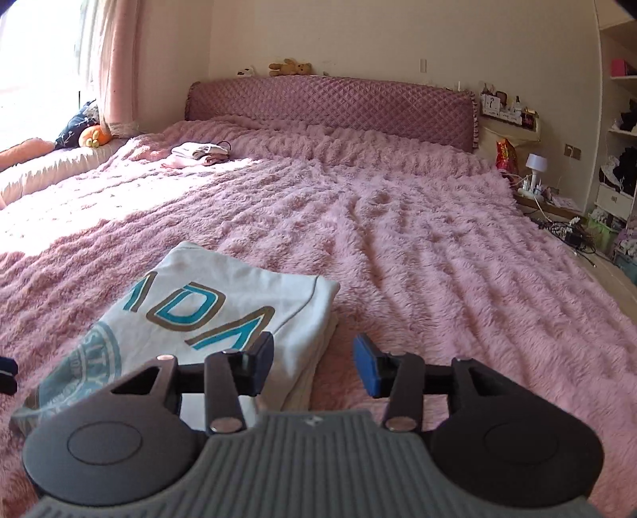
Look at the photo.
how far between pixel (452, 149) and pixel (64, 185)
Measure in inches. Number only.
72.3

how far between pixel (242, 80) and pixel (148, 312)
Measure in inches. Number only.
80.7

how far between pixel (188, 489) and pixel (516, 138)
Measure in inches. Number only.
77.5

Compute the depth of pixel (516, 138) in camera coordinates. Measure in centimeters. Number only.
135.2

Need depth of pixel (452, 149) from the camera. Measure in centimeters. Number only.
134.1

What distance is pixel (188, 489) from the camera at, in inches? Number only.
1.6

